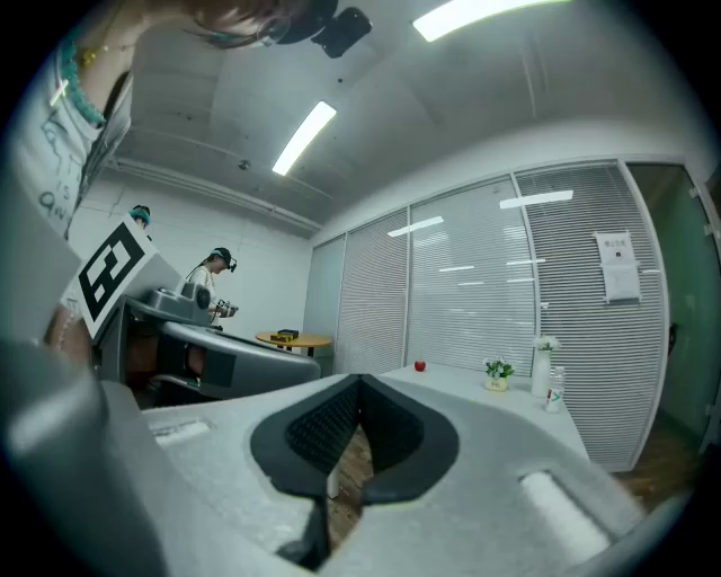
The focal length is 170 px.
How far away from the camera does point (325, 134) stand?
83.15 inches

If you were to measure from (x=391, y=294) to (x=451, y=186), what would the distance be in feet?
4.376

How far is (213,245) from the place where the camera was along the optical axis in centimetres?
237.6

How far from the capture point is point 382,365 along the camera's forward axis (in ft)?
5.791

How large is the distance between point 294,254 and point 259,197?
4.305 feet

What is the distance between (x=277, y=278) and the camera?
9.928ft

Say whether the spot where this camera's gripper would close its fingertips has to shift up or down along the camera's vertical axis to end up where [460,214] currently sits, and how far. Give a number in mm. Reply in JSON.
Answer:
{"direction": "up", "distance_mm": 784}

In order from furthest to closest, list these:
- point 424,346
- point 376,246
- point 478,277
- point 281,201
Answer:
point 281,201 > point 376,246 > point 424,346 > point 478,277

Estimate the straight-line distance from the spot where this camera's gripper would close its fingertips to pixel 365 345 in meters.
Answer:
1.987

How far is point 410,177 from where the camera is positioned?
1.914 meters

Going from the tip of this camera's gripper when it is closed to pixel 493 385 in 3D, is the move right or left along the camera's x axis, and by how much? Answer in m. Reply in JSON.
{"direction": "right", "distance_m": 0.738}

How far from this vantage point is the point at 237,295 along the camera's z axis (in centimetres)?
255.5

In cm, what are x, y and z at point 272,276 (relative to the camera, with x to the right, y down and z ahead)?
(-165.5, -24.2, 296.5)

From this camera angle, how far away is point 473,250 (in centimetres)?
131.1

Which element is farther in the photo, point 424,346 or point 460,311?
point 424,346

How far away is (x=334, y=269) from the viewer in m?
2.760

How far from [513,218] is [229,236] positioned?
3970 millimetres

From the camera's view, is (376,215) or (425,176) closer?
(425,176)

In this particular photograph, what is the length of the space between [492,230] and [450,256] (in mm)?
448

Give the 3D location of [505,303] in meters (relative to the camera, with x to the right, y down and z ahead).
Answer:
(1.114, 0.109, 1.071)

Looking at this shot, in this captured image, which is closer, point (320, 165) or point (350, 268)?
point (350, 268)

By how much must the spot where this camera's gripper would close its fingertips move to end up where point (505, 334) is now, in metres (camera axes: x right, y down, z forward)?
(1.101, 0.284, 0.925)

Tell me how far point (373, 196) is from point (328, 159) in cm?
122.8

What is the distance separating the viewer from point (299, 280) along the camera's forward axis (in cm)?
327.6

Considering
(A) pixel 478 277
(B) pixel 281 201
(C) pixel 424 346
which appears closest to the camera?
(A) pixel 478 277

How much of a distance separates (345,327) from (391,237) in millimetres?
1342

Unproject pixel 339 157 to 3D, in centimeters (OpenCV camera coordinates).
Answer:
(-36.3, -232.2, 252.2)
